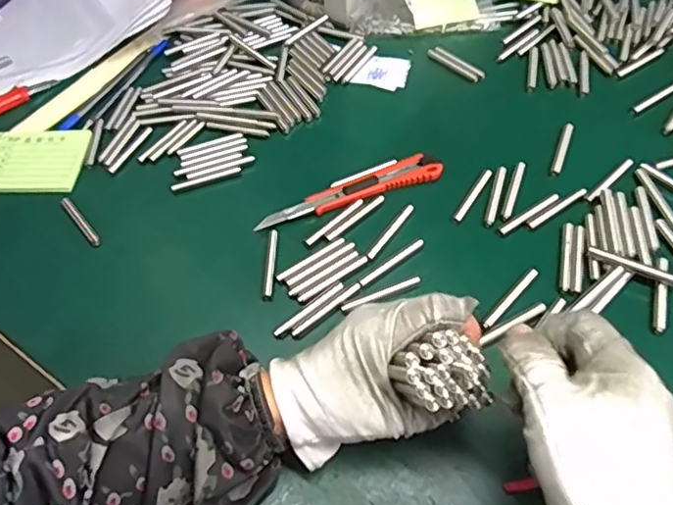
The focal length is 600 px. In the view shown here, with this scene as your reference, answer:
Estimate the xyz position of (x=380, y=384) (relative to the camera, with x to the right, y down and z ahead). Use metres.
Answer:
(0.023, 0.069, 0.320)

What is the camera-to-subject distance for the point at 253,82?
562 millimetres

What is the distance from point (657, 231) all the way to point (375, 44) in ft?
1.035

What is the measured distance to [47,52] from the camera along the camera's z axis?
25.46 inches

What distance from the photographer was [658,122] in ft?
1.673

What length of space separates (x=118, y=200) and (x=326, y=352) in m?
0.261

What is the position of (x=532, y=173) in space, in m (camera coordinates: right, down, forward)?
(0.157, -0.064, 0.481)

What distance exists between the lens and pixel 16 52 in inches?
25.83

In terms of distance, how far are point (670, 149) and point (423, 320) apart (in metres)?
0.308

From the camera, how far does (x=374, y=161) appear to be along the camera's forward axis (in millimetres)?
496

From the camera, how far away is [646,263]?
42.1 centimetres

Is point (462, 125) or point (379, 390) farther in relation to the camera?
point (462, 125)

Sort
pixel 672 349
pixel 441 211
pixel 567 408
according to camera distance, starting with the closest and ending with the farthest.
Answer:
pixel 567 408, pixel 672 349, pixel 441 211

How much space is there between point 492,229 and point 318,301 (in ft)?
0.468

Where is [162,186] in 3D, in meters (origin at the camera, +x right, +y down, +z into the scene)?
(-0.147, -0.055, 0.497)

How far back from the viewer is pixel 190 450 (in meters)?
0.317

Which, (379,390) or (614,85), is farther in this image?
(614,85)

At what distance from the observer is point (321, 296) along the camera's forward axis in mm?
423

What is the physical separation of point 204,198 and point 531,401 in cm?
31.3

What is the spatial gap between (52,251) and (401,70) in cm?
35.3

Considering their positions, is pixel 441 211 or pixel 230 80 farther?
pixel 230 80

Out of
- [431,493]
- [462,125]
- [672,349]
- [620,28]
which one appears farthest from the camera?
[620,28]

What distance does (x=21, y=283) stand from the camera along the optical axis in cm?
44.6
